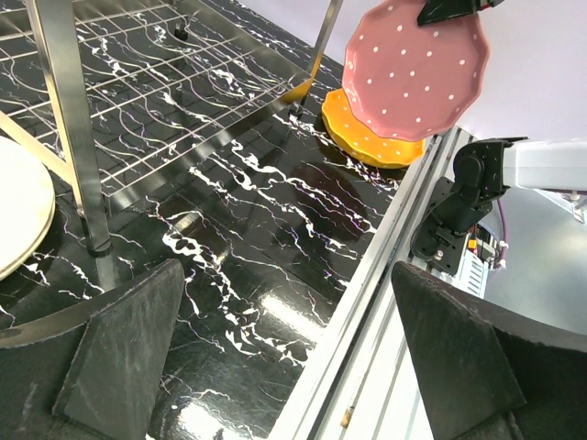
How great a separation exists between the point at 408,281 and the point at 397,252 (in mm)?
379

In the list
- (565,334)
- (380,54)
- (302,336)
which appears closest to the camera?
(565,334)

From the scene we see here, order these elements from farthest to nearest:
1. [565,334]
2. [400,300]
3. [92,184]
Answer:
1. [92,184]
2. [400,300]
3. [565,334]

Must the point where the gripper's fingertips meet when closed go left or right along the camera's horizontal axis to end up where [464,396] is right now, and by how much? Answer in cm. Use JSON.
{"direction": "right", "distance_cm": 4.4}

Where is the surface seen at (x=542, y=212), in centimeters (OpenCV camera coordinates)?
(47.2, -2.1, 67.5)

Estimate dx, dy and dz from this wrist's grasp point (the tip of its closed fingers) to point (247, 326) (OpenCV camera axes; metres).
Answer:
(-0.047, 0.086, 0.214)

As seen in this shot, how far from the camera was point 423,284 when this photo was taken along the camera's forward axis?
117 millimetres

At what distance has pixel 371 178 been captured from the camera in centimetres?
57.0

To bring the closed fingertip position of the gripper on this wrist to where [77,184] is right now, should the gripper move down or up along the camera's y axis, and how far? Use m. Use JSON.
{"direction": "up", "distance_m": 0.050}

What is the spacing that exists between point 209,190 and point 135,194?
0.112 meters

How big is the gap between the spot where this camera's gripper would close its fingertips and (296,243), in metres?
0.297

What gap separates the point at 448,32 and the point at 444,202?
8.90 inches

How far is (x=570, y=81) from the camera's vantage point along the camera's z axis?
63.4cm

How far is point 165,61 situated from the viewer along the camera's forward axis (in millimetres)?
575

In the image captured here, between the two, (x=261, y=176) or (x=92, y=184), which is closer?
(x=92, y=184)

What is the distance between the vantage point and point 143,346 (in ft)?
0.354

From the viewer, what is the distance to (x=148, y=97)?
0.513m

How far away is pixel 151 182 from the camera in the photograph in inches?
14.60

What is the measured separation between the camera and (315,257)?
0.442 metres

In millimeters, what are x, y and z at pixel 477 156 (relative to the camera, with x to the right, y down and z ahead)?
(233, -86, 453)

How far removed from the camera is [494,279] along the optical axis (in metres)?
0.522

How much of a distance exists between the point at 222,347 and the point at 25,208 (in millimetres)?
231

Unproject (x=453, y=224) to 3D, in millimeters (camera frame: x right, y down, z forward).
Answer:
(231, 1, 518)

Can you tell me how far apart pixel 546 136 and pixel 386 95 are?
1.343 ft

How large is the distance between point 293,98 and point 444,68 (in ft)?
0.705

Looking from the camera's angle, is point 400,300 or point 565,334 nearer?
point 565,334

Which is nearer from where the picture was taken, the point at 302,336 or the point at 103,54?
the point at 302,336
